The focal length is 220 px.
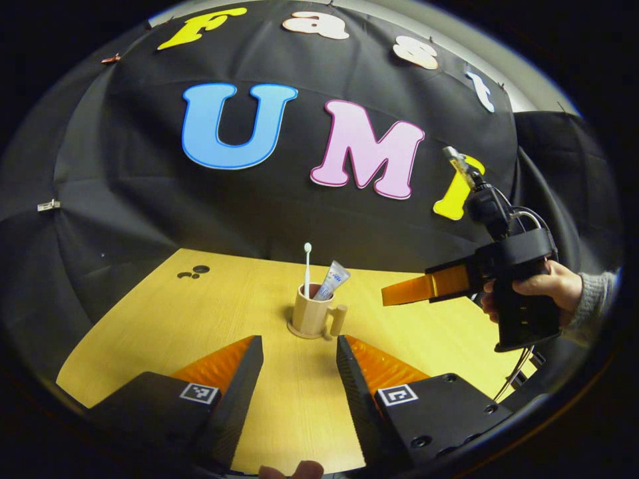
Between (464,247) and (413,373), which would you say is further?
(464,247)

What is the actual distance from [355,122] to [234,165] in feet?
1.259

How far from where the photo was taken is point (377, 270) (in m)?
0.830

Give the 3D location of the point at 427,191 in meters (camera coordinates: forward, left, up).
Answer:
(0.690, -0.397, 0.200)

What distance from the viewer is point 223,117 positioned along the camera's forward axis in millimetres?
463

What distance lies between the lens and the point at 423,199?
27.70 inches

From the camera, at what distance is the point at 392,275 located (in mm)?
810

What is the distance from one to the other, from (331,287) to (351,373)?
0.306 m

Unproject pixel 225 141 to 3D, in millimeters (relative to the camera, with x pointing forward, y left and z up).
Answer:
(496, 255, 316)

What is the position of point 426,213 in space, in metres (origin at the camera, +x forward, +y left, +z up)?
(0.730, -0.405, 0.111)

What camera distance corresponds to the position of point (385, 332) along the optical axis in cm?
46.0

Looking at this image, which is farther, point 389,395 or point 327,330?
point 327,330

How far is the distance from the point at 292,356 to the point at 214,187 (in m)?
0.558

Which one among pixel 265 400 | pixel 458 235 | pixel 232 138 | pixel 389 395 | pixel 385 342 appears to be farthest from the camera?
pixel 458 235

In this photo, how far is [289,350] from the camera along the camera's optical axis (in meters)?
0.362

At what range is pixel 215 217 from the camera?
2.108 ft

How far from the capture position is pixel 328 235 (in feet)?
2.362

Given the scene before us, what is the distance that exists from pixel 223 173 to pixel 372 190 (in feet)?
1.520

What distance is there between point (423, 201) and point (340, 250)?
1.212ft

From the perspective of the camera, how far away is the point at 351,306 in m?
0.552

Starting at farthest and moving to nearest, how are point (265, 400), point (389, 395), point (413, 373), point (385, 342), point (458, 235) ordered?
1. point (458, 235)
2. point (385, 342)
3. point (265, 400)
4. point (413, 373)
5. point (389, 395)

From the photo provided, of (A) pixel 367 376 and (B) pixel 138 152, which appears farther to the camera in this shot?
(B) pixel 138 152

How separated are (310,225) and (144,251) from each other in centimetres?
61.6
